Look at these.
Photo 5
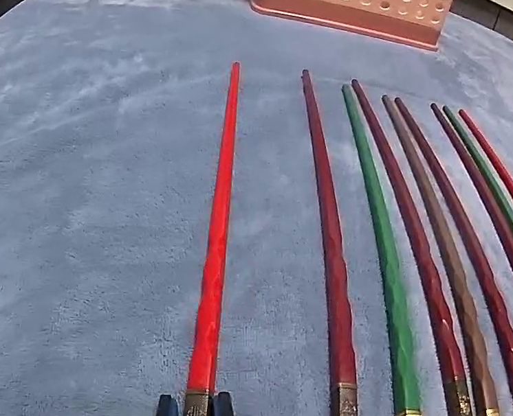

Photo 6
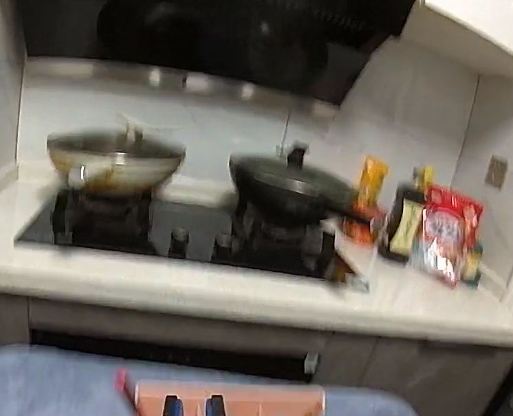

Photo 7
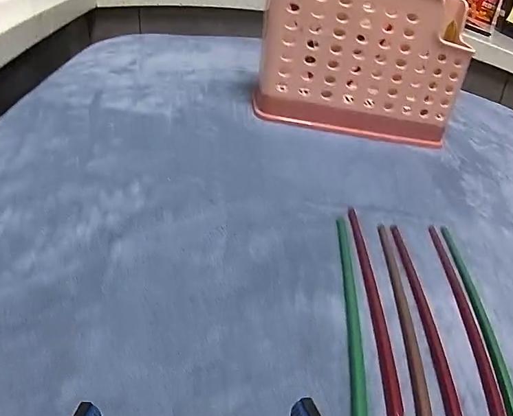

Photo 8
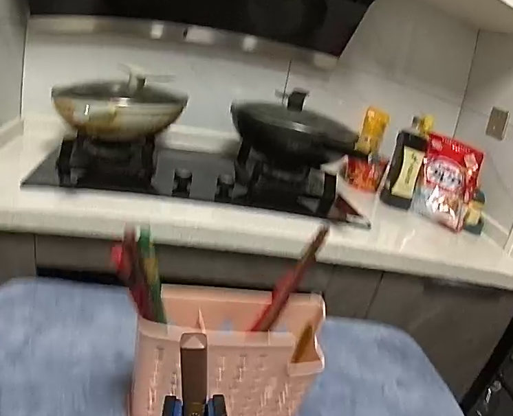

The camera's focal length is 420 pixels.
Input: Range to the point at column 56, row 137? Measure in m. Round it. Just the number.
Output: 1.15
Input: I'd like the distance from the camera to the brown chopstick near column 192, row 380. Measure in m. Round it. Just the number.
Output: 0.11
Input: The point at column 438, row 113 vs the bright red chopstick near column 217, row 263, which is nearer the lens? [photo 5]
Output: bright red chopstick near column 217, row 263
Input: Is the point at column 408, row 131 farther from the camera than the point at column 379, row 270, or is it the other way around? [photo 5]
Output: point at column 408, row 131
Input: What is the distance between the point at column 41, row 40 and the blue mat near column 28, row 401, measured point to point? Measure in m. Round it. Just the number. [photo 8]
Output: 1.09
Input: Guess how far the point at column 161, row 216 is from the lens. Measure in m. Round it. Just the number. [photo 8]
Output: 0.75
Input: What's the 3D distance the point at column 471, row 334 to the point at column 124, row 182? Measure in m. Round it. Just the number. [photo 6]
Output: 0.86
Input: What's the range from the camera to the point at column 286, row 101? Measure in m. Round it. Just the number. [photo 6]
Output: 1.26
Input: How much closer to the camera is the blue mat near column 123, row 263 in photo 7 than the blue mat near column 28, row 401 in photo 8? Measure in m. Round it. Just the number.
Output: 0.15
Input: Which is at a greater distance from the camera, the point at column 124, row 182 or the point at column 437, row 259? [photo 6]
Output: point at column 437, row 259
